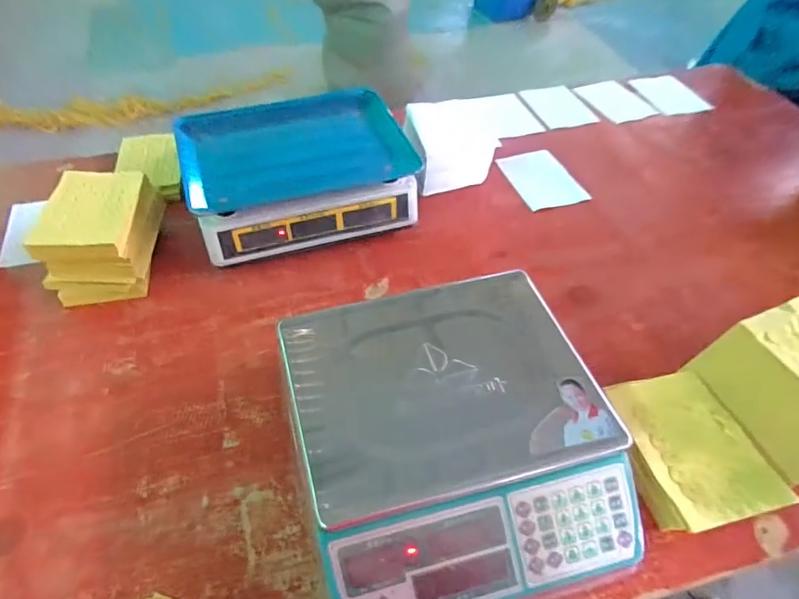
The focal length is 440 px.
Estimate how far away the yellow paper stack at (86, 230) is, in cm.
64.4
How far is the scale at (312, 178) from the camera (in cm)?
69.8
